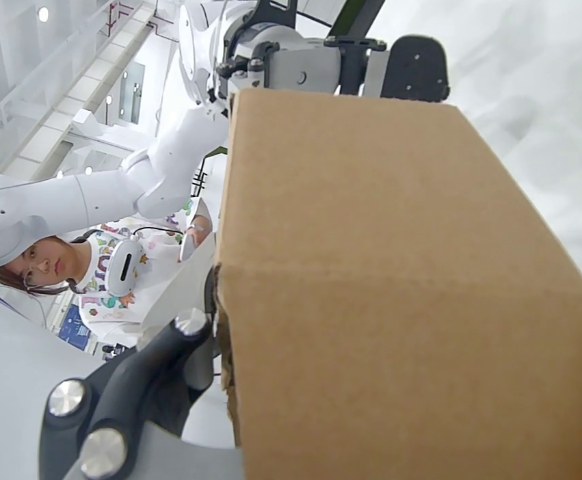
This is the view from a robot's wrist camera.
I'd like the distance from the camera to the carton near (394,292). Answer in cm. Roughly is fine.
Answer:
It's 7 centimetres away.
Give the 3D distance separating the point at (493,117) and the carton near (394,292). Answer in cm. Roughly is fine.
Answer:
I'd say 24 centimetres.
Which one is deeper in the image, the point at (493,117) or the point at (252,361)?
Answer:
the point at (493,117)
